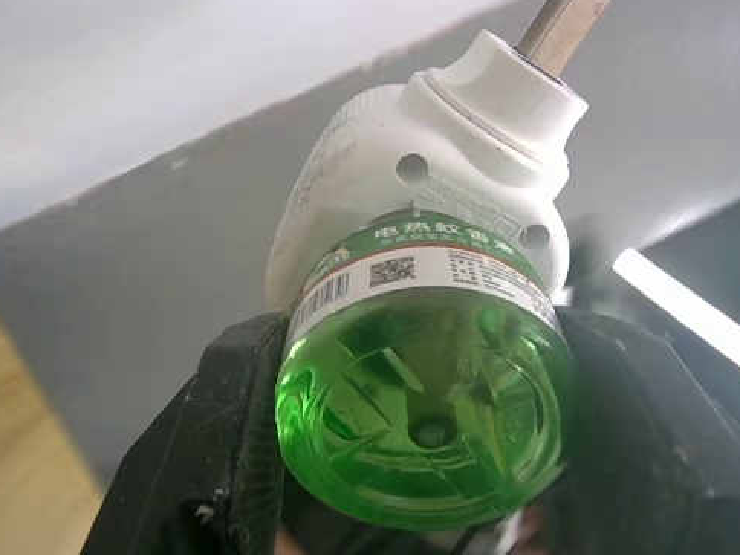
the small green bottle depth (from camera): 8 centimeters.
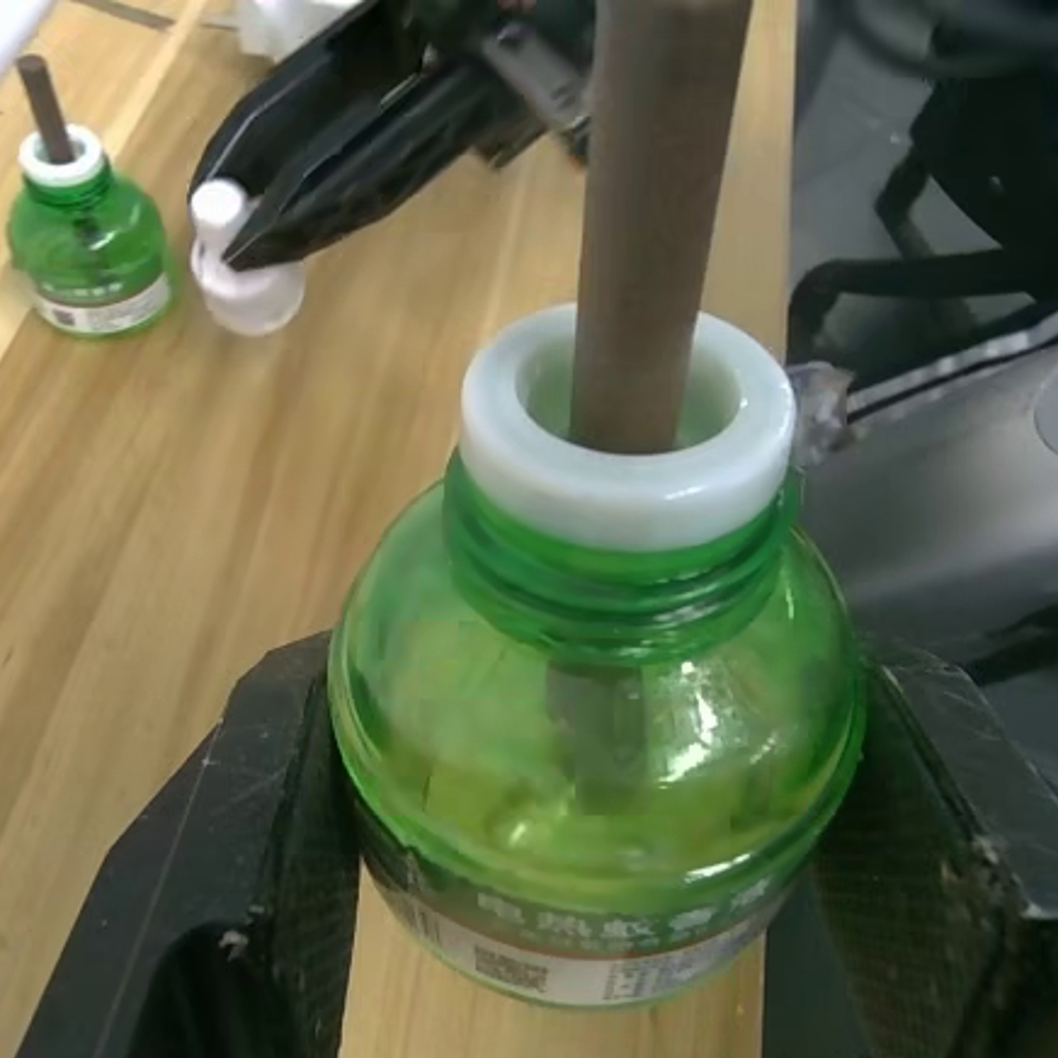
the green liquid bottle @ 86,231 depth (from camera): 27 centimeters.
